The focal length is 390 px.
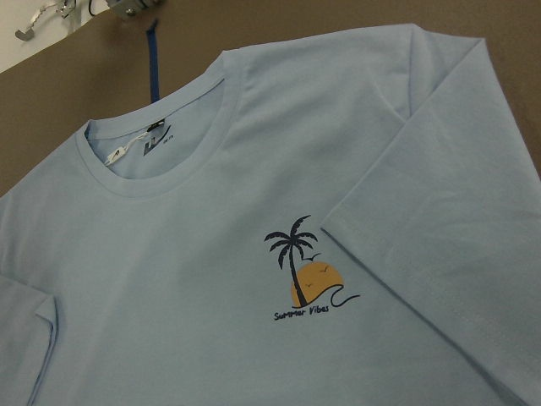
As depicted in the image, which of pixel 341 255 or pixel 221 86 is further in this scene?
pixel 221 86

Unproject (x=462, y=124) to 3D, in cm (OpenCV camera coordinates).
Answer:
(13.1, -5.3, 26.7)

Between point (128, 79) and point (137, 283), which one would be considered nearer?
point (137, 283)

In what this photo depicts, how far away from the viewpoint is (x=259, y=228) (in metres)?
0.303

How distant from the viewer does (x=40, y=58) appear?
48.5 cm

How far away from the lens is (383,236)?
26.4 cm

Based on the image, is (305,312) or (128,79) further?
(128,79)

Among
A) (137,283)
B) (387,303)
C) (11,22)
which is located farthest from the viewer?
(11,22)

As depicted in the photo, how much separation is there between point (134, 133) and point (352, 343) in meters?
0.278

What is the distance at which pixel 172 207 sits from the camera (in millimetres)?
340

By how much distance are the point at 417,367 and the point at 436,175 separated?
12.3 cm

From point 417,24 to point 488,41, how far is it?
54mm

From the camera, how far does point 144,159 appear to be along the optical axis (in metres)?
0.370

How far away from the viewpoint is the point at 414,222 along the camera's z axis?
0.852 ft

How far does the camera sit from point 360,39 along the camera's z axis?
1.041 feet

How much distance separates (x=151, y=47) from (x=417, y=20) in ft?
0.861

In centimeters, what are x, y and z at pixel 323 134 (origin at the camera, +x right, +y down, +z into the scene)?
(4.0, -5.3, 30.5)

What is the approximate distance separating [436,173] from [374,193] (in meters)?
0.043

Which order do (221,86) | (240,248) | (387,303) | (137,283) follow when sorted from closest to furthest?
1. (387,303)
2. (240,248)
3. (137,283)
4. (221,86)

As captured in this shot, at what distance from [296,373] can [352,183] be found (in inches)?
5.40

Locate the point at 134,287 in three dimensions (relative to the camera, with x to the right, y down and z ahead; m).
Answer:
(-0.116, 0.072, 0.331)

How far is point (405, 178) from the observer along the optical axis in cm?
27.1

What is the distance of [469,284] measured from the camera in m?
0.237
